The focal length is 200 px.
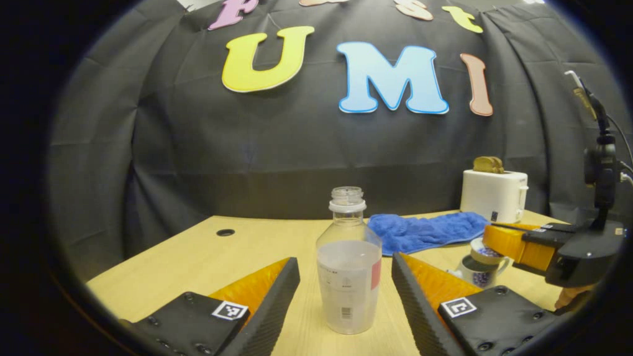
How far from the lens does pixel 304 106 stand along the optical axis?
596mm

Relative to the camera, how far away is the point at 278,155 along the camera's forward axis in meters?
0.619

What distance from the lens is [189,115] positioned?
2.094 ft

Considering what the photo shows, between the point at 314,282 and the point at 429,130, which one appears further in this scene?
the point at 429,130

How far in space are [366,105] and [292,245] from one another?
51.1 centimetres

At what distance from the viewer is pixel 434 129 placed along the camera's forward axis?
562 millimetres

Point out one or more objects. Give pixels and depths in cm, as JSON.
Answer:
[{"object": "small white teapot", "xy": [479, 273], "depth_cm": 15.4}, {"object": "blue towel", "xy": [424, 231], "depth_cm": 41.3}, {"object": "wooden table", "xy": [188, 262], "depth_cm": 33.8}]

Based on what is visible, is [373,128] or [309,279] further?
[373,128]

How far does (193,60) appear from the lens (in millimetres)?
620

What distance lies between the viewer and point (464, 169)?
563 mm

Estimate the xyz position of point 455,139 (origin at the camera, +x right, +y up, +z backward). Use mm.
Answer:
(481, 151, -556)

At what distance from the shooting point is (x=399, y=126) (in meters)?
0.573

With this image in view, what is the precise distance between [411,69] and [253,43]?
2.035 ft

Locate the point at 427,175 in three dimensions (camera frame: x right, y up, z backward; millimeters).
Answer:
(361, 7, -580)

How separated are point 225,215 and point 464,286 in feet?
2.387

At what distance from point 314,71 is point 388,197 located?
538 mm

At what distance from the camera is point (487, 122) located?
0.532 m
